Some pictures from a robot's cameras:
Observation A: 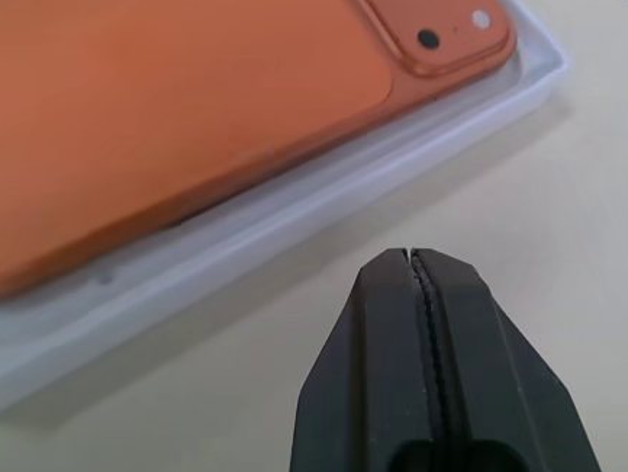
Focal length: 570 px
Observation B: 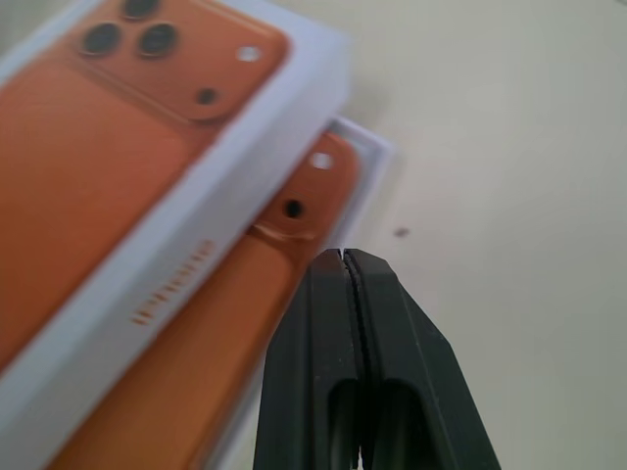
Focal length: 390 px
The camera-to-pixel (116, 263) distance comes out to 92 millimetres.
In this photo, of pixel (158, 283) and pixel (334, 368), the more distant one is pixel (158, 283).
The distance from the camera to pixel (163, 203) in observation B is 97 millimetres.
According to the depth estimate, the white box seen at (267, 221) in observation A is 146 millimetres from the camera.
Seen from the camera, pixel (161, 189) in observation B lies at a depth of 99 millimetres.
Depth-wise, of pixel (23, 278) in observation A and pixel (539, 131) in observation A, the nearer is pixel (23, 278) in observation A.
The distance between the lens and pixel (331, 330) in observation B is 63 millimetres.
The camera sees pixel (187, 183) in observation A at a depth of 134 millimetres.
